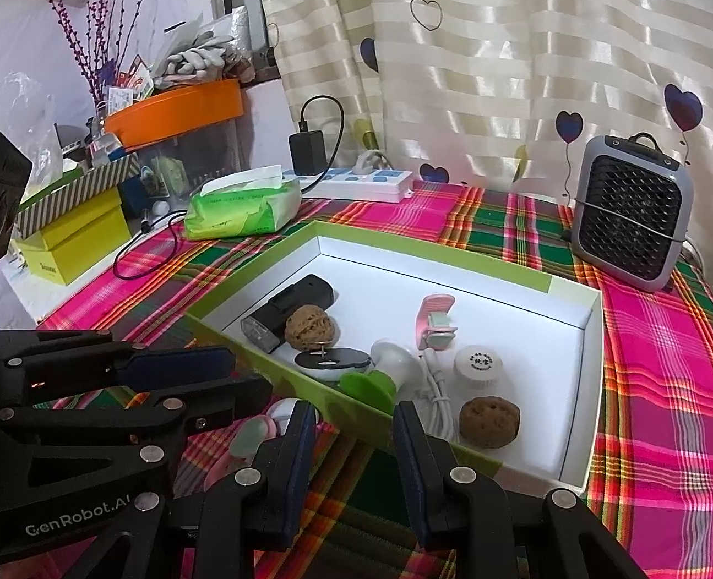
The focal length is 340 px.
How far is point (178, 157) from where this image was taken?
1.625 feet

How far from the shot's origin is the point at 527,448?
0.141 metres

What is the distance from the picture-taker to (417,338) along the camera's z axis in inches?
8.28

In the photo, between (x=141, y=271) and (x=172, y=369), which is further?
(x=141, y=271)

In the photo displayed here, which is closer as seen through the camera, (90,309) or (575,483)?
(575,483)

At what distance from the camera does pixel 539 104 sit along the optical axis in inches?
13.58

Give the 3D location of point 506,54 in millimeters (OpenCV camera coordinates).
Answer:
(200, -324, 344)

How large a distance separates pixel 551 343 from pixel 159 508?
0.746 ft

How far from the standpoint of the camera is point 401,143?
0.487 metres

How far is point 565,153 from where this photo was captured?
1.223 ft

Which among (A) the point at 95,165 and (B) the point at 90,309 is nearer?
(B) the point at 90,309

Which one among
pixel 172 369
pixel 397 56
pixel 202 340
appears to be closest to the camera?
pixel 172 369

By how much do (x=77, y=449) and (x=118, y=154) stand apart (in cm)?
62.8

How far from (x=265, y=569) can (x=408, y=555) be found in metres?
0.062

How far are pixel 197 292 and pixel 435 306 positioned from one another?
0.219 meters

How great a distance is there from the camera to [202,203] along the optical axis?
393 millimetres

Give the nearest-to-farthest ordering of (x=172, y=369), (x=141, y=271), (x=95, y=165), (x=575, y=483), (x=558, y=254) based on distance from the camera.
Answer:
(x=575, y=483) < (x=172, y=369) < (x=558, y=254) < (x=141, y=271) < (x=95, y=165)

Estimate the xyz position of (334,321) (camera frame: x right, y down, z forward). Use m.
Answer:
(-0.015, 0.022, 0.237)

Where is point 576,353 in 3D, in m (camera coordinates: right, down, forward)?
(0.147, 0.039, 0.188)

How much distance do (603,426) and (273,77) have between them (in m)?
0.682

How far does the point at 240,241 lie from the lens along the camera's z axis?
37.2cm

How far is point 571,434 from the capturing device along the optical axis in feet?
0.461

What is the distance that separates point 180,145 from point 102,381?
504 mm
